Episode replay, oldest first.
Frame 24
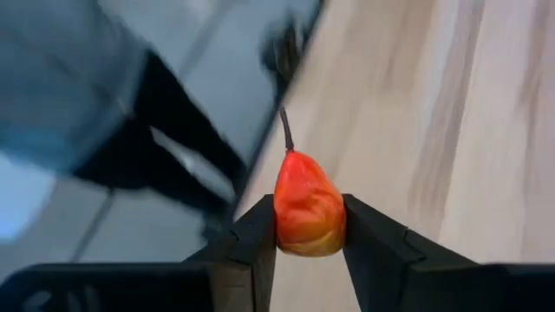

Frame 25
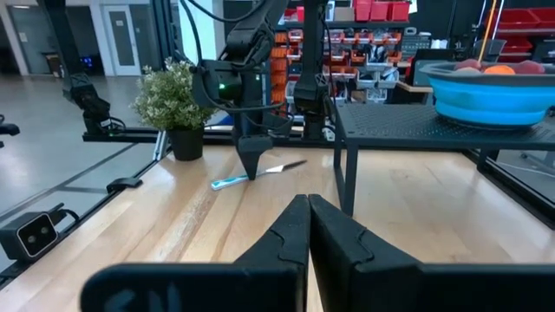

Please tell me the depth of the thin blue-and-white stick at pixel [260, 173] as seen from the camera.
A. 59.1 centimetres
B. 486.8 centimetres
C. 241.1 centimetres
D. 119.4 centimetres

A. 59.1 centimetres

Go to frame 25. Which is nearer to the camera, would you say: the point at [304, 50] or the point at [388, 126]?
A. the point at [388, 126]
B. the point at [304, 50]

A. the point at [388, 126]

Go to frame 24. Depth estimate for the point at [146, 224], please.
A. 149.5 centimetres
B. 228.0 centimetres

A. 149.5 centimetres

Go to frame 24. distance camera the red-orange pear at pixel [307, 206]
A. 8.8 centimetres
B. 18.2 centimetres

A. 8.8 centimetres

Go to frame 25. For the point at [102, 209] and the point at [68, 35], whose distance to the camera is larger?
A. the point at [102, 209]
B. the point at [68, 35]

B. the point at [68, 35]

